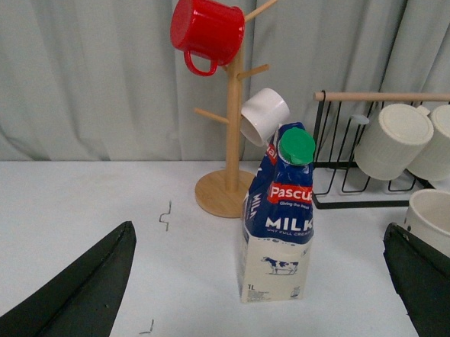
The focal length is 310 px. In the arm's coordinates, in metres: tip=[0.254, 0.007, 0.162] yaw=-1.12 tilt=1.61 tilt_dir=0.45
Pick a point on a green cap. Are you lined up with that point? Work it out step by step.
Green cap: at (297, 145)
Spot straight below the gripper: below the picture
Error right in the picture: about 0.053 m
Error up in the picture: about 0.153 m
Picture right, in the arm's axes = (cos(yaw), sin(yaw)) = (cos(-1.12), sin(-1.12)) = (0.436, -0.900)
Picture up, in the arm's axes = (-sin(yaw), cos(yaw)) = (0.900, 0.436)
Move = error right * picture right + error up * picture up = 0.053 * (0.436, -0.900) + 0.153 * (0.900, 0.436) = (0.161, 0.019) m
Goal = tip + move = (0.254, 0.007) + (0.161, 0.019) = (0.415, 0.026) m
Distance to move = sqrt(0.161^2 + 0.019^2) = 0.162 m
Lined up (within 0.02 m)? 0.162 >= 0.02, so no
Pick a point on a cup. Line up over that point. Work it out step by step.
Cup: at (207, 27)
Spot straight below the gripper: below the picture
Error right in the picture: about -0.031 m
Error up in the picture: about 0.296 m
Picture right, in the arm's axes = (cos(yaw), sin(yaw)) = (cos(-1.12), sin(-1.12)) = (0.436, -0.900)
Picture up, in the arm's axes = (-sin(yaw), cos(yaw)) = (0.900, 0.436)
Move = error right * picture right + error up * picture up = -0.031 * (0.436, -0.900) + 0.296 * (0.900, 0.436) = (0.253, 0.157) m
Goal = tip + move = (0.254, 0.007) + (0.253, 0.157) = (0.507, 0.164) m
Distance to move = sqrt(0.253^2 + 0.157^2) = 0.298 m
Lined up before moving (within 0.02 m)? 0.298 >= 0.02, so no
